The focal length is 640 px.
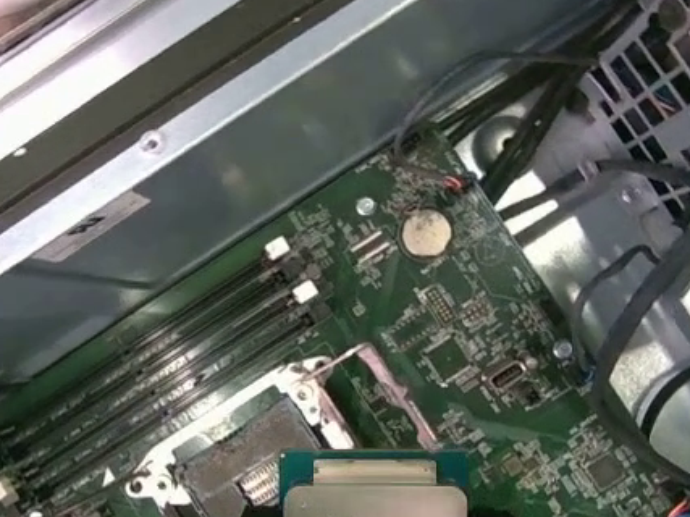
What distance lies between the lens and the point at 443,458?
0.15m

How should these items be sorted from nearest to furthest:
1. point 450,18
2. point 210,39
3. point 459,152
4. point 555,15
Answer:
point 210,39 < point 450,18 < point 555,15 < point 459,152

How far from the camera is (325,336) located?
0.883ft

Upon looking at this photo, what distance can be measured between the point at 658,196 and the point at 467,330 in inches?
3.94

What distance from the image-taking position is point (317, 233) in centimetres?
27.2

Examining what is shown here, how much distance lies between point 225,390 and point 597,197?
0.597 feet

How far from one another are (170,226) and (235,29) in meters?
0.09

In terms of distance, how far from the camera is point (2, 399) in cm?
26.9

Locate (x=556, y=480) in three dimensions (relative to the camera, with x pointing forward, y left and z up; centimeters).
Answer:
(26.1, -8.8, -9.2)

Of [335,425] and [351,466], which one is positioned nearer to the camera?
[351,466]

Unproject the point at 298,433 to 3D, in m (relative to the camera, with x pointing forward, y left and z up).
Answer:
(0.262, 0.019, -0.073)

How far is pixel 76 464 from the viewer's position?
0.874 feet

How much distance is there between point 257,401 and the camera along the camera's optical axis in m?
0.27

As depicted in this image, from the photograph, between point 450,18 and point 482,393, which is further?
point 482,393

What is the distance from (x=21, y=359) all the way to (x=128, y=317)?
46 mm

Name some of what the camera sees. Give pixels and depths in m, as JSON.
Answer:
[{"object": "motherboard", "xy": [469, 346], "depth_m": 0.267}]

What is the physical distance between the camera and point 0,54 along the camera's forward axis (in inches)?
12.04

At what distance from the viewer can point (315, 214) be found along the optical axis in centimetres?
27.3
